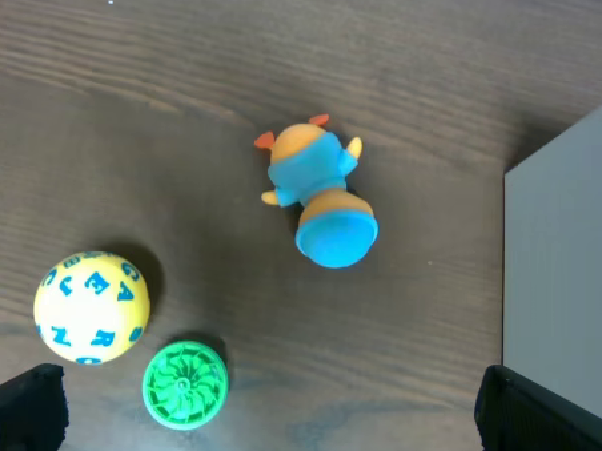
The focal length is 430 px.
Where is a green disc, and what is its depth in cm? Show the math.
Position in the image: (184, 386)
Edges: (185, 341), (185, 429)
Apparent size = 429 - 341 = 88 px
Actual size ~ 5.1 cm
Depth = focal length * actual size / apparent size = 430 * 5.1 / 88 = 24.9 cm
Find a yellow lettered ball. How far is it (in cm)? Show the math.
Position in the image: (92, 300)
Edges: (35, 307), (149, 307)
Apparent size = 149 - 35 = 114 px
Actual size ~ 6.2 cm
Depth = focal length * actual size / apparent size = 430 * 6.2 / 114 = 23.4 cm
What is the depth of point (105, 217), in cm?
31.3
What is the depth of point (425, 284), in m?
0.316
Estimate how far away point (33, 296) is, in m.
0.293
